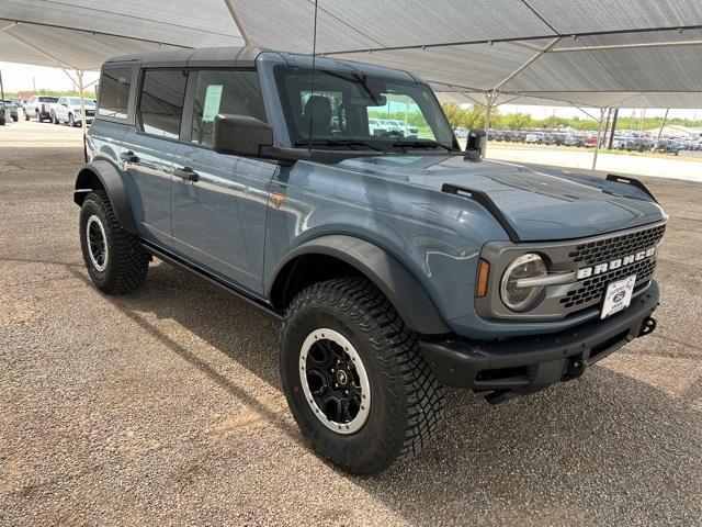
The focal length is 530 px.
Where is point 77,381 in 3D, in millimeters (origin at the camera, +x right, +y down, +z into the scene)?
(-1571, 677, 3031)

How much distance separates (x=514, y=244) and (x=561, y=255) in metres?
0.25

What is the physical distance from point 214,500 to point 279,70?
2175mm

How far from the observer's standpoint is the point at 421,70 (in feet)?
49.6

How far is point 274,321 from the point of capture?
288 centimetres

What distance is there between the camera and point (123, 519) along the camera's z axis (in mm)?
2055

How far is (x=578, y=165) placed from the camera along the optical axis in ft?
80.0

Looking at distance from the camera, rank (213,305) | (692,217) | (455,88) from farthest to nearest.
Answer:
(455,88), (692,217), (213,305)

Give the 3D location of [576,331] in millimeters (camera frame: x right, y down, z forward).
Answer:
(934, 279, 2188)

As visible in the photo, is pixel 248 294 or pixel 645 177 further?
pixel 645 177

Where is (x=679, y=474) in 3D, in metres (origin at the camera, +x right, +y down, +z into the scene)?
(1.58, 1.02, 2.54)

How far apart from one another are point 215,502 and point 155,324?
6.57 ft

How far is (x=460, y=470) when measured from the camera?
97.3 inches

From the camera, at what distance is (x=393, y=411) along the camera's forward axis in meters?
2.11

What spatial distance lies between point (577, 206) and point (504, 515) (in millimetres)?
1331

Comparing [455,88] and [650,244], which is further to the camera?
[455,88]

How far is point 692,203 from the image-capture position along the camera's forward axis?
12.8 m

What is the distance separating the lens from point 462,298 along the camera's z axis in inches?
77.0

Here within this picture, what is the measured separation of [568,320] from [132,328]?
2.95 meters

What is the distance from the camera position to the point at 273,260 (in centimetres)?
271

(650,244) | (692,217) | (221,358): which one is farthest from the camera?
(692,217)

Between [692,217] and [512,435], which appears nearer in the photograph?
[512,435]

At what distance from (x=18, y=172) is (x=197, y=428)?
11.2 m
